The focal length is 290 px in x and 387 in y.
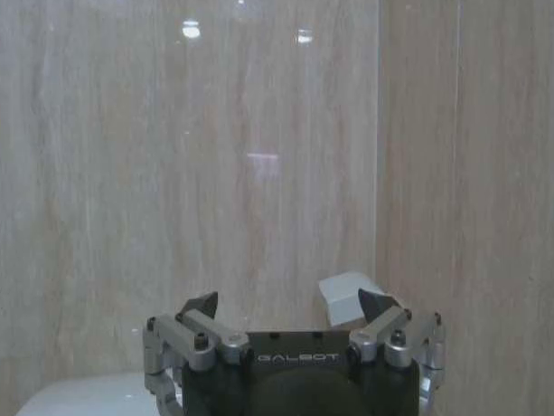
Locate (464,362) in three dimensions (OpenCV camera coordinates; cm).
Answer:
(25.8, 15.8, 39.6)

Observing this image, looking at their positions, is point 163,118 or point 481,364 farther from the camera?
point 163,118

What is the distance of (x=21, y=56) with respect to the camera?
0.586m

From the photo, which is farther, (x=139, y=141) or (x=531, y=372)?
(x=139, y=141)

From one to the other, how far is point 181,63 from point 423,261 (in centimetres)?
54.5

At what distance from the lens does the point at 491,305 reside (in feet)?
1.164

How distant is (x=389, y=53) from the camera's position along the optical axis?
0.605m

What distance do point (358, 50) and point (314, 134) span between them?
17.5 centimetres

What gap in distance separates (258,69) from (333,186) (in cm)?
24.9

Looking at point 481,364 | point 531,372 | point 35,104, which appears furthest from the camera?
point 35,104

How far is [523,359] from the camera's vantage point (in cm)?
31.3

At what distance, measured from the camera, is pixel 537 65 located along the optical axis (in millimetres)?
305

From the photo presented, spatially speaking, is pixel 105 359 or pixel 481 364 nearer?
pixel 481 364

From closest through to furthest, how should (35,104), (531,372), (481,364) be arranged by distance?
(531,372), (481,364), (35,104)

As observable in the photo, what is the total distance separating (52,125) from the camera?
59.1 cm

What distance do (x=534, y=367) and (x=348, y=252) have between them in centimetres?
37.1

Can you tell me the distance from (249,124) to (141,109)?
0.729 ft

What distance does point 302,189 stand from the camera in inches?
25.18

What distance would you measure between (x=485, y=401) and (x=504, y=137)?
244 millimetres

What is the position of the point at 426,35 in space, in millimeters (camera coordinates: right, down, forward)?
(248, -214, 485)

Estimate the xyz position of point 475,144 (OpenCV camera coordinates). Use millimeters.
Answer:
(261, -62, 381)

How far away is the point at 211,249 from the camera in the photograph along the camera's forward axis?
621 millimetres

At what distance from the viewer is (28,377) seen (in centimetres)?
59.3
